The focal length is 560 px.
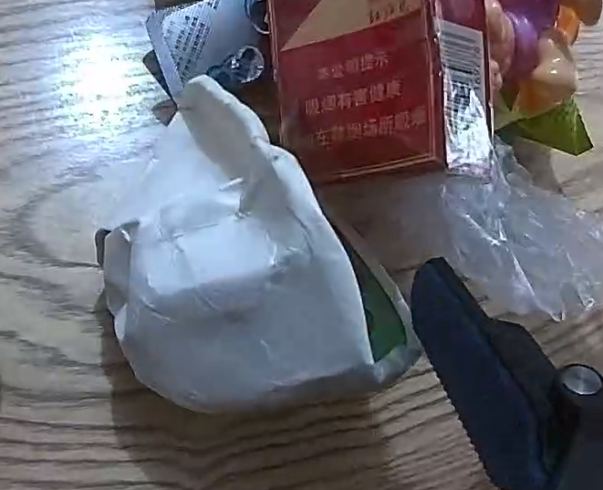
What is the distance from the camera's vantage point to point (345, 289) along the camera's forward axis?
4.37 inches

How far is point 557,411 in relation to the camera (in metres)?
0.083

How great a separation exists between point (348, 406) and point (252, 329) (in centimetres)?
6.1

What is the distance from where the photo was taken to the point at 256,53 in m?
0.164

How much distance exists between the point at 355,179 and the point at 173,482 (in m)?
0.091

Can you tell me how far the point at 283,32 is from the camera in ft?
0.480

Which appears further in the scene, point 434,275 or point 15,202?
point 15,202

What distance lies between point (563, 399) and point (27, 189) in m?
0.140

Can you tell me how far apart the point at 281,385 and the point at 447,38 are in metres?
0.086

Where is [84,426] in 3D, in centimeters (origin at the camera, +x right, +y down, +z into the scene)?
(-5.2, 4.9, 13.2)

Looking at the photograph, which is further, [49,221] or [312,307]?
[49,221]

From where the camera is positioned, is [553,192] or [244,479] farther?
[553,192]

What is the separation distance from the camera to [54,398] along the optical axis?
13.1 cm

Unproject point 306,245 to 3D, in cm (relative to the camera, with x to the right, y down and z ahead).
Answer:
(0.1, 0.0, 10.8)

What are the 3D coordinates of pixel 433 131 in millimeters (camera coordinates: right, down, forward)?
(31, -24, 124)

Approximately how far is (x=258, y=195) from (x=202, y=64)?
0.064 meters

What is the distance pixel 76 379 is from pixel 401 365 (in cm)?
8.1

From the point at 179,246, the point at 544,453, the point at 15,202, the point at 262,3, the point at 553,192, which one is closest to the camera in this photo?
the point at 544,453

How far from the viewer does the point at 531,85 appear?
15.9 centimetres

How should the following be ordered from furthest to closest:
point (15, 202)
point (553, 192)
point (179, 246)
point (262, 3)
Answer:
point (553, 192)
point (262, 3)
point (15, 202)
point (179, 246)

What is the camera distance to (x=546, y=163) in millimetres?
218

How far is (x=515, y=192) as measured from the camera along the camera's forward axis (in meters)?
0.165

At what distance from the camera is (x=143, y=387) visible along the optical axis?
5.53 inches
